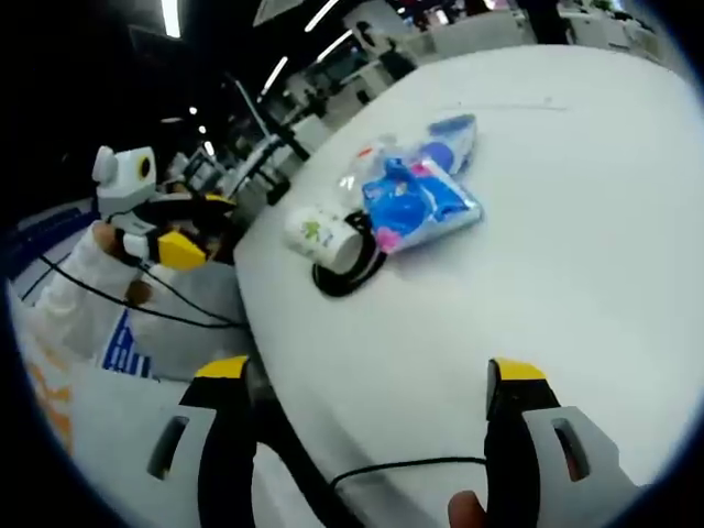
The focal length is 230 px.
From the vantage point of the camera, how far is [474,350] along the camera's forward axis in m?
0.15

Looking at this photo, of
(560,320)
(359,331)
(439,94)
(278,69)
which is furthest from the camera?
(278,69)

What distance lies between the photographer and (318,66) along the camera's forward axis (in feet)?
10.80

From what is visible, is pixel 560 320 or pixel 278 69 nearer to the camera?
pixel 560 320

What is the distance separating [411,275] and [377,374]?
0.327 feet

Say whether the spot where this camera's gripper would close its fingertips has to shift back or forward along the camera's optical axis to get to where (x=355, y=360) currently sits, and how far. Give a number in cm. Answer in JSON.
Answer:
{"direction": "forward", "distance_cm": 7.9}

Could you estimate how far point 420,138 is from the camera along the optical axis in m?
0.38

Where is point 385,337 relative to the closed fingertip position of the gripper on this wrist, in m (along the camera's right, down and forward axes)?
(0.007, 0.017, 0.075)

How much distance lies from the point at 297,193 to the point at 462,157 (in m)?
0.46

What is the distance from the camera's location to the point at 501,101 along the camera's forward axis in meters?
0.30

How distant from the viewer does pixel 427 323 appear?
18.7cm

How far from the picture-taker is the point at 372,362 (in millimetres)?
195

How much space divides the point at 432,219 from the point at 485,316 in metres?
0.09

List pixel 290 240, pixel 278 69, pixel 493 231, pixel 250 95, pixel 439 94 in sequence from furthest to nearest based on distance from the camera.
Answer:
pixel 278 69 > pixel 250 95 > pixel 439 94 > pixel 290 240 > pixel 493 231

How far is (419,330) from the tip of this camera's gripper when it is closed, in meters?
0.07

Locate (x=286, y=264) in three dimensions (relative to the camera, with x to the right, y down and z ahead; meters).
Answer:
(-0.138, 0.012, 0.395)

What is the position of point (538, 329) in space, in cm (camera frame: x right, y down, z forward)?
(12.3, 5.1, 12.7)

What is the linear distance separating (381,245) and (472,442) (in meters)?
0.19

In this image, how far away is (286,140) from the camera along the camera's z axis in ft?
2.51

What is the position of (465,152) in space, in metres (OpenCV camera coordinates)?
(0.128, -0.133, 0.255)

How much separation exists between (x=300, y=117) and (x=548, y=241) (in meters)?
5.03

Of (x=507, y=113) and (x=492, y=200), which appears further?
(x=507, y=113)

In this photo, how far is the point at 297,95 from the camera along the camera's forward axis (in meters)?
3.68

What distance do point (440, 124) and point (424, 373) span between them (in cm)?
35.1

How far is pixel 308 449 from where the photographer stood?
0.17 meters

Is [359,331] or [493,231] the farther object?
[359,331]

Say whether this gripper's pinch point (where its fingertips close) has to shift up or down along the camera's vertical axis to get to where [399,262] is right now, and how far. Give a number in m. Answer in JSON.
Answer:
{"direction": "up", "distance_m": 0.050}
